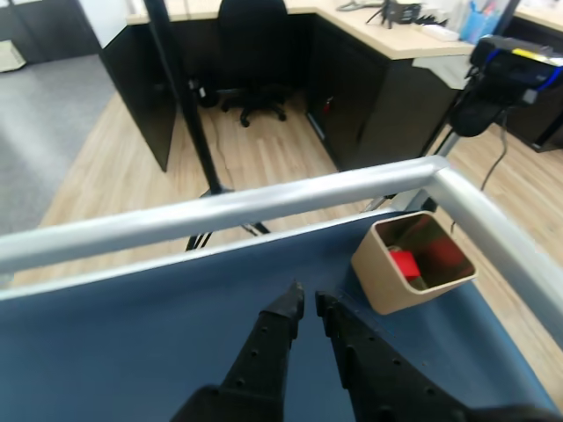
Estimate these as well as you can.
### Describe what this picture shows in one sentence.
A dark two-fingered gripper hovers over a blue surface edged by a metal frame, with a tan container holding a red object near the corner and an office desk and black chair in the background.

### what is distance of the metal rail at (220, 211) to the camera
Answer in a sentence.
The scene depth at the metal rail at (220, 211) is 9.2 inches.

### What's the camera depth reading for the container at (386, 280)? Answer in a sentence.
The depth of the container at (386, 280) is 8.3 inches.

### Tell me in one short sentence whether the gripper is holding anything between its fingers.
No, the gripper's fingers are empty.

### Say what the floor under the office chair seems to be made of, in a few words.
Light wood or wood-look planks

